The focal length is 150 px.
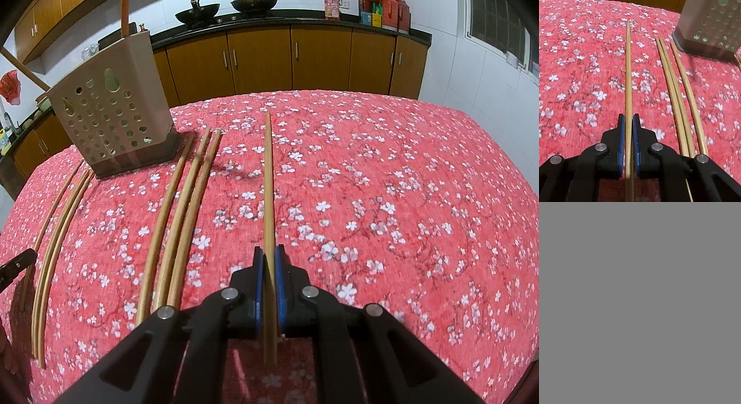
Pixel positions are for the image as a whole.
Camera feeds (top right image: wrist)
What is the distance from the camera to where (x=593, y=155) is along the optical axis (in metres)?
0.07

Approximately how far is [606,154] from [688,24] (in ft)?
0.66

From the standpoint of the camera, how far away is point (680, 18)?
0.685 ft

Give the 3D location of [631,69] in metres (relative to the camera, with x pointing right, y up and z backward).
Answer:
(-0.010, 0.037, -0.170)

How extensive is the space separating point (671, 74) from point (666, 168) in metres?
0.13

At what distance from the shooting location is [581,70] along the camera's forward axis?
0.15 metres

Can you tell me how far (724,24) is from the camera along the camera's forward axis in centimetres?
17.2

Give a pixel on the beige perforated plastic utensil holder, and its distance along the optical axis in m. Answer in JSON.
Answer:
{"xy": [723, 15], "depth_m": 0.160}

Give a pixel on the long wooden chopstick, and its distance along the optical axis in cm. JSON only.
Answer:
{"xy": [628, 75], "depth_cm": 15.9}

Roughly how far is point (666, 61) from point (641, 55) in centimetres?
3.4

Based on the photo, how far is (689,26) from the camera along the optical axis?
186mm

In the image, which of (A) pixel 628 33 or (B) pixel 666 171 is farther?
(A) pixel 628 33

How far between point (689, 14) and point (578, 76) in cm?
17.6

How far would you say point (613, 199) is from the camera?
9.5cm

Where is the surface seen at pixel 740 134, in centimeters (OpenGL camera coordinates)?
(13.2, -4.8, -15.6)

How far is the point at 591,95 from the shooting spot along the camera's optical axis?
139 mm

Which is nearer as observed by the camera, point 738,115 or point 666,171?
point 666,171

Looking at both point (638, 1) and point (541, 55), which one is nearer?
point (541, 55)

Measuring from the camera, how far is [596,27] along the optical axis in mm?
203
